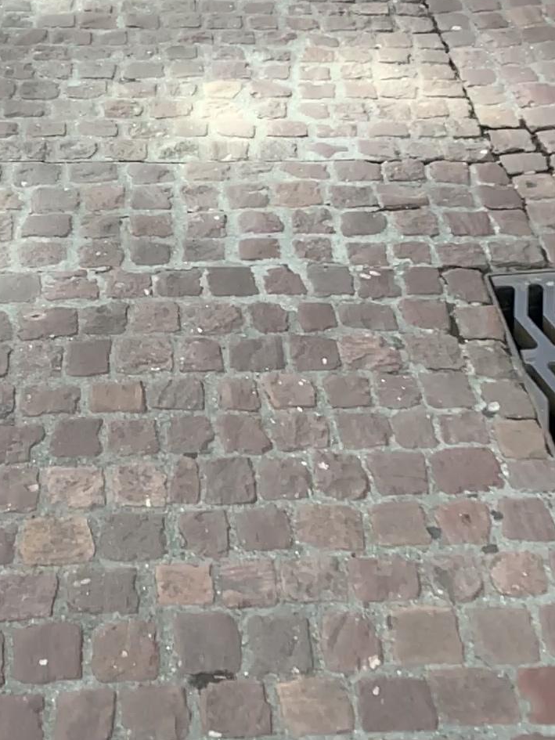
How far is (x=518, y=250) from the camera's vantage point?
257 cm

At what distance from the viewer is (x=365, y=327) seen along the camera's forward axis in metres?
2.35

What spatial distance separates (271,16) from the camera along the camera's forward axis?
3.42m

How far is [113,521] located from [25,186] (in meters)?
1.00

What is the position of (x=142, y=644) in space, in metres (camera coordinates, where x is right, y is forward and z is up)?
(-0.19, 1.75, -0.38)

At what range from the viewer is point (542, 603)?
184 centimetres

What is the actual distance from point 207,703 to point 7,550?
40cm

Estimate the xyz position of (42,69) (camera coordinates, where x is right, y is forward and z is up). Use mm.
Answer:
(-593, 3088, 758)

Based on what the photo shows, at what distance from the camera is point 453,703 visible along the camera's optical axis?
5.57 ft

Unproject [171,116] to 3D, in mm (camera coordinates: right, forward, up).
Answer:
(-251, 2930, 603)

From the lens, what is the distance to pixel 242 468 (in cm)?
203

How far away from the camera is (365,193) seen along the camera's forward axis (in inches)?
107

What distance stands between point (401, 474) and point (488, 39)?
5.58ft

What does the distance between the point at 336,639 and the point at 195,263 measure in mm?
939

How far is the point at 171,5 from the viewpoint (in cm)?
345

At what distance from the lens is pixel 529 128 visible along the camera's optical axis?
2.95 meters
